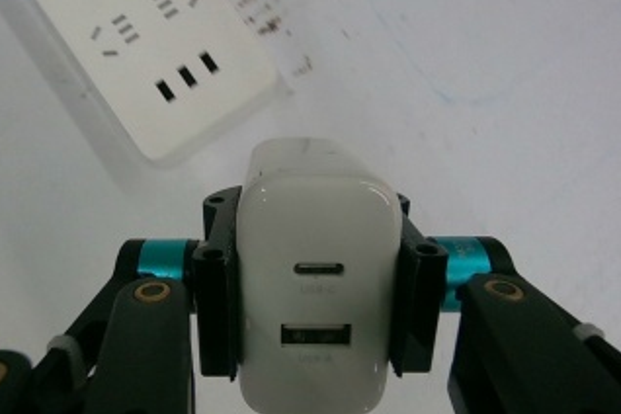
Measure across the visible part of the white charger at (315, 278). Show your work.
Physical size ≈ 2.9 cm
Edge pixels: (241, 278), (393, 278)
Size in the image = 393 − 241 = 152 px
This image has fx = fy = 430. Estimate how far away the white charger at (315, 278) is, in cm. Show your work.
Depth = focal length × physical size / size in the image = 430 × 2.9 / 152 = 8.2 cm
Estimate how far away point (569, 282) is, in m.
0.263
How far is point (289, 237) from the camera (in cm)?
8.0
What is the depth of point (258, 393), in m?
0.089
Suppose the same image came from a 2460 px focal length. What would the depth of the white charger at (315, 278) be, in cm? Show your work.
Depth = focal length × physical size / size in the image = 2460 × 2.9 / 152 = 46.9 cm
